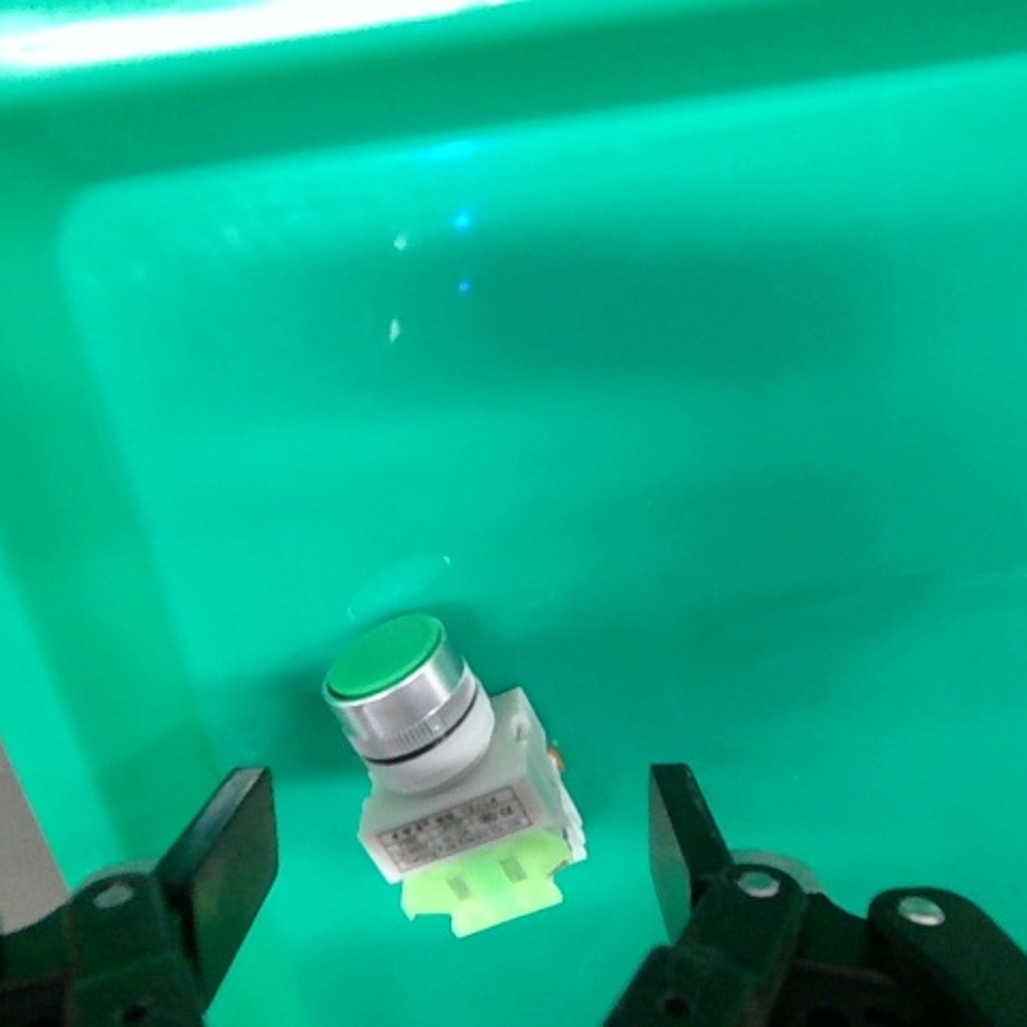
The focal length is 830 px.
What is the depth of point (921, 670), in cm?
18.3
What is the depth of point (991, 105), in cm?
14.0
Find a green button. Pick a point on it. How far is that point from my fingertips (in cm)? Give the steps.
Where the fingertips would meet: at (463, 836), depth ≈ 16.4 cm
Green button: at (396, 647), depth ≈ 16.7 cm
Forward = object depth − fingertip depth = 16.7 − 16.4 = 0.3 cm
Right of the fingertips ≈ -1.4 cm
Down from the fingertips ≈ -3.7 cm
Total distance = √(forward² + right² + down²) = √(0.3² + (-1.4)² + (-3.7)²) = 4.0 cm
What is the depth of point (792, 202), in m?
0.146
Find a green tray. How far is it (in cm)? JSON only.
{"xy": [726, 354], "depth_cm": 15.6}
